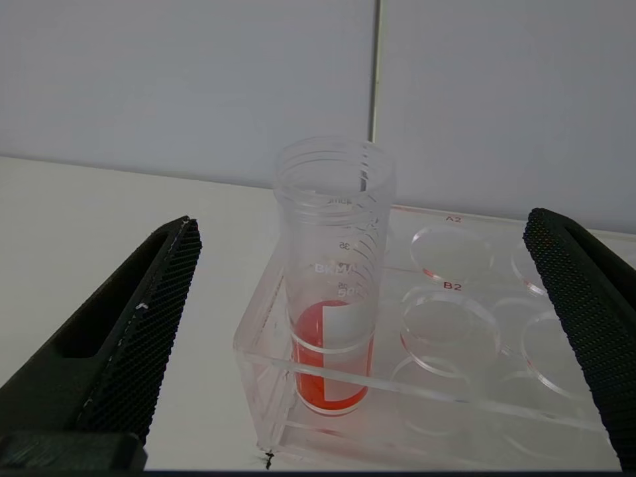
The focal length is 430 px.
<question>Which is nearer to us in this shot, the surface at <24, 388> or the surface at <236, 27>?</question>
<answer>surface at <24, 388></answer>
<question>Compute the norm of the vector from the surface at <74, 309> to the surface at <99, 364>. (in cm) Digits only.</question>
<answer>18.6</answer>
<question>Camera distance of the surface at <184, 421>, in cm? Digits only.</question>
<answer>18.5</answer>
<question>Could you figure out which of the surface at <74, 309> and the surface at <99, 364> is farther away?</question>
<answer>surface at <74, 309></answer>
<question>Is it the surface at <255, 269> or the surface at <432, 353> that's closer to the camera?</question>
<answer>surface at <432, 353></answer>
